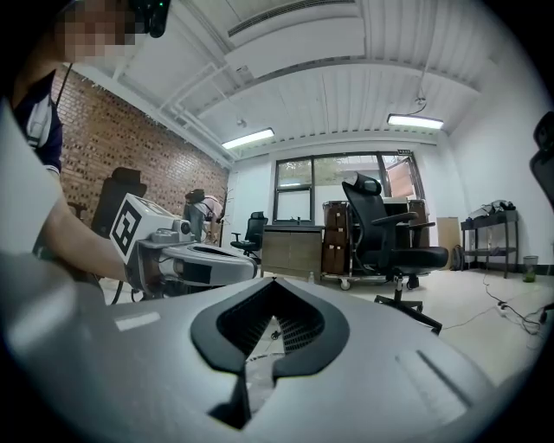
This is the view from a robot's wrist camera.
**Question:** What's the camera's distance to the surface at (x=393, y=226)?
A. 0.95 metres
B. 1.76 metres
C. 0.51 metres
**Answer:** C

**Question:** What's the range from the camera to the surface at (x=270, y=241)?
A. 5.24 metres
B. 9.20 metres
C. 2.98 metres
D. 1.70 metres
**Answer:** D

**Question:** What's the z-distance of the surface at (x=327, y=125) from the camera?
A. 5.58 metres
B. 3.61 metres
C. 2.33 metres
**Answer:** C

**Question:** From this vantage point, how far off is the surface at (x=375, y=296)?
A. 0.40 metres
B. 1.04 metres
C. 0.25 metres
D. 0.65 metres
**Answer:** B

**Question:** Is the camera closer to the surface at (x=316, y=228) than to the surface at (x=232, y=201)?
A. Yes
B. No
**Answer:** A

